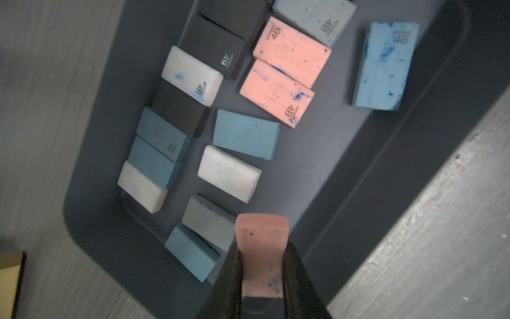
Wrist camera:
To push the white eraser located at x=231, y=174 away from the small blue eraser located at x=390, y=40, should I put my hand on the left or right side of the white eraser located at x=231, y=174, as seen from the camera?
right
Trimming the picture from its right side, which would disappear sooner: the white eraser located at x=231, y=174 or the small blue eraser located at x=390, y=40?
the small blue eraser
